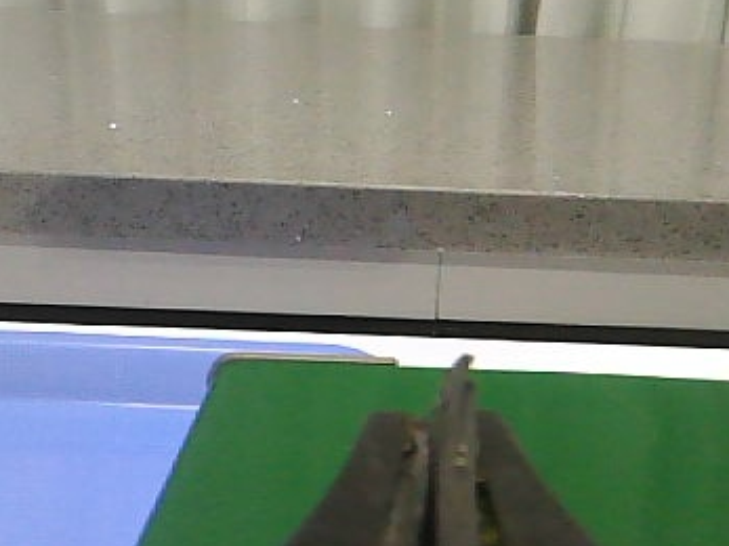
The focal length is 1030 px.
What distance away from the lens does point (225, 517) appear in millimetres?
345

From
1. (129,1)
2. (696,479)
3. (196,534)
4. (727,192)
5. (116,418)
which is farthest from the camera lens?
(129,1)

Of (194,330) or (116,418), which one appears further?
(194,330)

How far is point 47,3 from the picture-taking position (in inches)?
42.34

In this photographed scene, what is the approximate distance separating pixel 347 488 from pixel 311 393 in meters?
0.322

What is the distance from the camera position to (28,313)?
64.6 cm

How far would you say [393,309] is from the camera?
2.082 ft

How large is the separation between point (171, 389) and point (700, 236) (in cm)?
31.3

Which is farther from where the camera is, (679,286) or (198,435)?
(679,286)

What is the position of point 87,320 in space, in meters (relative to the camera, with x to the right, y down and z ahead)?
(-0.169, 0.029, 0.647)

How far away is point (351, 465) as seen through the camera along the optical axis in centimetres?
10.5

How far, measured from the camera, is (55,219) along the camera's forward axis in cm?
61.7

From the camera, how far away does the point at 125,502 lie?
46.1 cm

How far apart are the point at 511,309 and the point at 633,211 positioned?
0.096m

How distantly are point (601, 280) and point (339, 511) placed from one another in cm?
54.1

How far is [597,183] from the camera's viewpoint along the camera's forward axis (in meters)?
0.614

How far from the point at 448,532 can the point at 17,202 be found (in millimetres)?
562

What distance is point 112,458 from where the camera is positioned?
0.493 meters

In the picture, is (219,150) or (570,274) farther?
(219,150)

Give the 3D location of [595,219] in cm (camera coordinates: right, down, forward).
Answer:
(13.5, -3.1, 59.5)

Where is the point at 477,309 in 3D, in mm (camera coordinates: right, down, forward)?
(70, 23, 629)

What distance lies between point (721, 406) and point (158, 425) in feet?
0.886

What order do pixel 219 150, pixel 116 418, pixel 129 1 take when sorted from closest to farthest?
pixel 116 418 < pixel 219 150 < pixel 129 1
